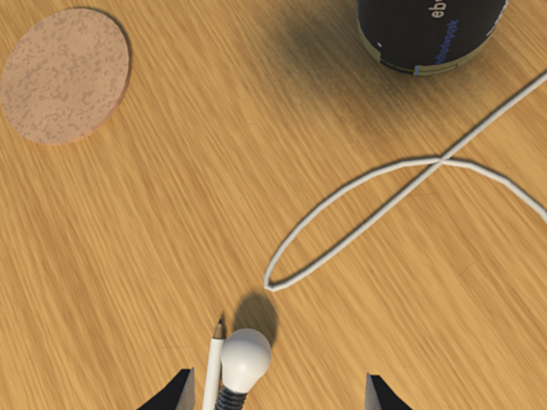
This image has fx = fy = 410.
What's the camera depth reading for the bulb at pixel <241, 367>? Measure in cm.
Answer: 19.2 cm
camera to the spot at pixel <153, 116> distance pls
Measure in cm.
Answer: 25.8 cm
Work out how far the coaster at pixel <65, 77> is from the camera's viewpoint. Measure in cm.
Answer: 27.4 cm
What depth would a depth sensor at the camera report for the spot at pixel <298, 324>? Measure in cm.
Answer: 21.4 cm
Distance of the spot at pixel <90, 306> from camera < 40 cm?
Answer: yes
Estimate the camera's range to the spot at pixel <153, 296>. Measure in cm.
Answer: 23.5 cm
